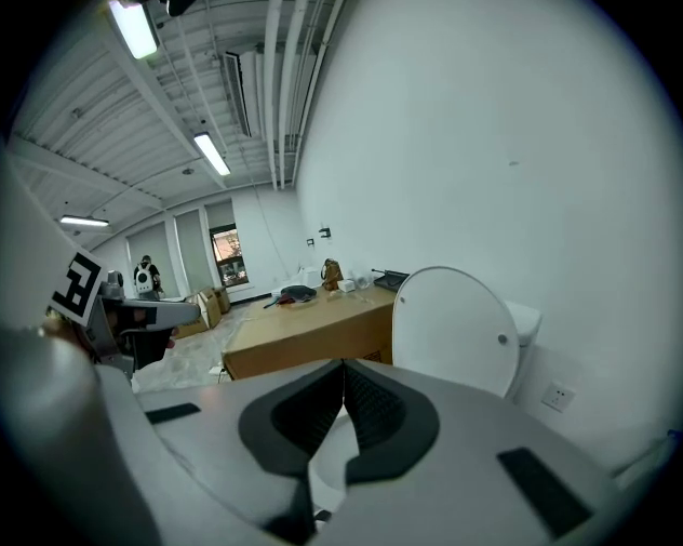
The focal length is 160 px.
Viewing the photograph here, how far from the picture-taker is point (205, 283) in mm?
3246

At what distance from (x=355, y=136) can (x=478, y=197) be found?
859 mm

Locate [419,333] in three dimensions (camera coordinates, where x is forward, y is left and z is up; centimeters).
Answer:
(40.4, -21.4, -16.5)

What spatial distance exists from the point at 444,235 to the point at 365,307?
398 mm

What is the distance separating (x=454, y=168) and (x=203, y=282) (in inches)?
182.63

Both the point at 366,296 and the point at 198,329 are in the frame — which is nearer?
the point at 366,296

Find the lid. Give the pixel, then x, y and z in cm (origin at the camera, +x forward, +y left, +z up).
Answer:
(454, 331), at (30.0, -24.5, -12.5)

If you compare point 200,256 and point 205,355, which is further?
point 200,256

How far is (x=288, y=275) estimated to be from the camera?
12.067ft

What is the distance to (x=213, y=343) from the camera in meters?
1.76

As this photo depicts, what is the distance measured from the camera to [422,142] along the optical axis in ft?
1.54

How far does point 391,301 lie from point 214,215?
4444mm

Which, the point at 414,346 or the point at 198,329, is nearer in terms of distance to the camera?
the point at 414,346

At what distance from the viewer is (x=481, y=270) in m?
0.41

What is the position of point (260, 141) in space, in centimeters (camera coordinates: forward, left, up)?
(205.7, 128.3, 211.5)

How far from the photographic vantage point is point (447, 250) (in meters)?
0.51

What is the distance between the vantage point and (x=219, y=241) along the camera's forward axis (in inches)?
131.54

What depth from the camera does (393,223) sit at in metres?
0.76
